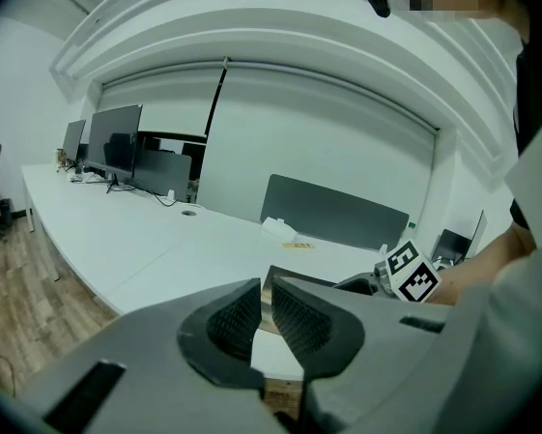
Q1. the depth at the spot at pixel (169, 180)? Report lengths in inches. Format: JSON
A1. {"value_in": 26.5}

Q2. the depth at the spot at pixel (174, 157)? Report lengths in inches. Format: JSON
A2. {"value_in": 25.2}

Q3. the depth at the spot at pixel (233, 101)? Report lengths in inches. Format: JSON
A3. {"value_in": 31.7}

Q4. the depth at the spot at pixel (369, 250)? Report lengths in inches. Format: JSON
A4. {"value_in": 28.4}

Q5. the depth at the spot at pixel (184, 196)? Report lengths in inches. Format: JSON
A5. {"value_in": 27.3}

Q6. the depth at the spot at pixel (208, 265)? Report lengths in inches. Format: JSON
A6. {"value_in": 13.5}

